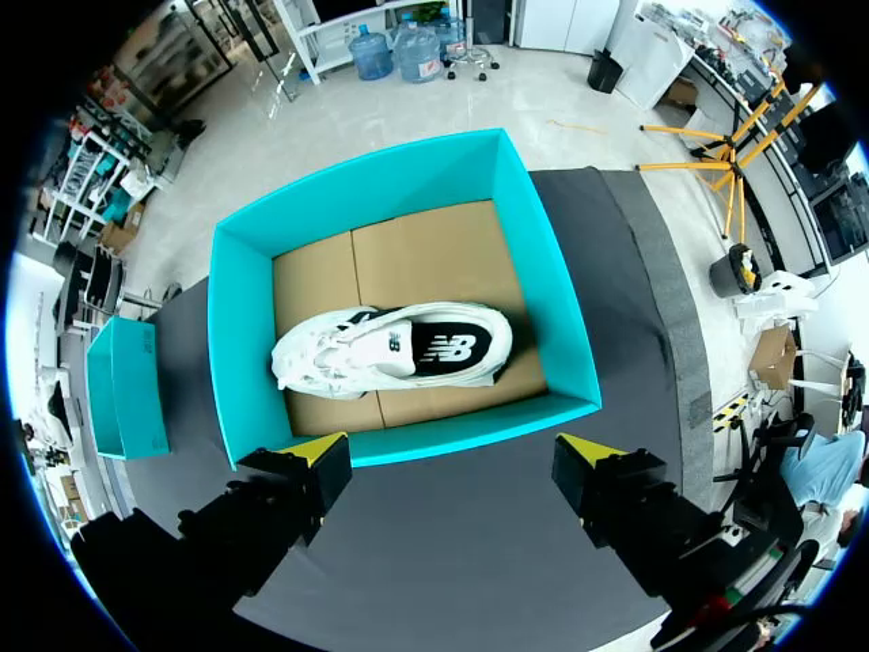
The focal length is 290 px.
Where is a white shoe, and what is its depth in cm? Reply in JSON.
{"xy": [342, 353], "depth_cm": 27.1}
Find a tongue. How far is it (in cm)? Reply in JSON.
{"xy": [384, 349], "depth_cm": 26.3}
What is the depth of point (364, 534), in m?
0.329
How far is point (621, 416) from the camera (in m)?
0.339
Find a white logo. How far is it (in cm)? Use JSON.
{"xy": [454, 349], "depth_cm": 30.6}
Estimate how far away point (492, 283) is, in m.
0.364
